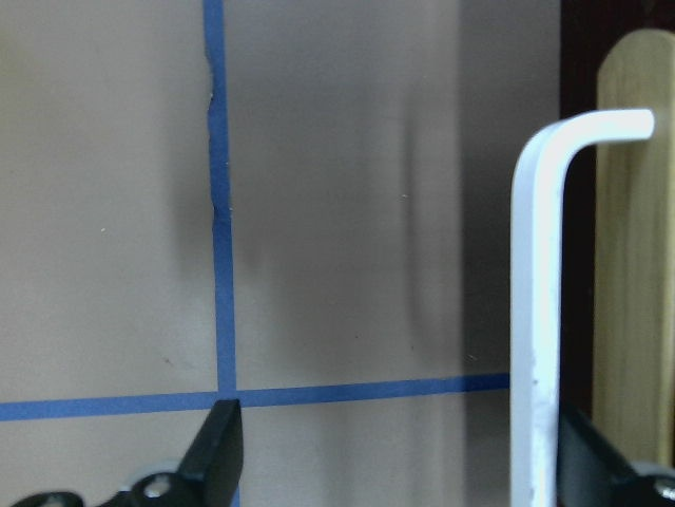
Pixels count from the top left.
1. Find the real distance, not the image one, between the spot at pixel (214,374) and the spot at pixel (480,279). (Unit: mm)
165 millimeters
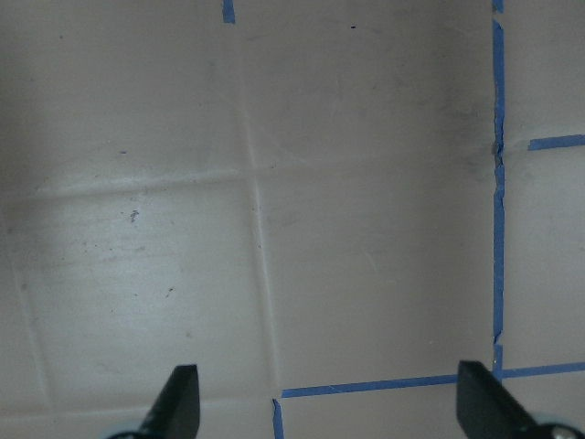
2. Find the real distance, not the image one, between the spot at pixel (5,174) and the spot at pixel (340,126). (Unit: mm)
318 millimeters
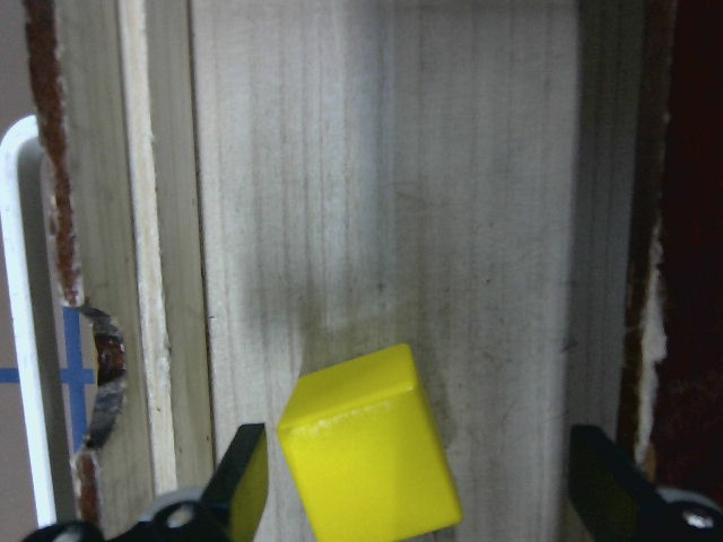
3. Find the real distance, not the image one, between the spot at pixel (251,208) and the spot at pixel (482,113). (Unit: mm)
96 millimeters
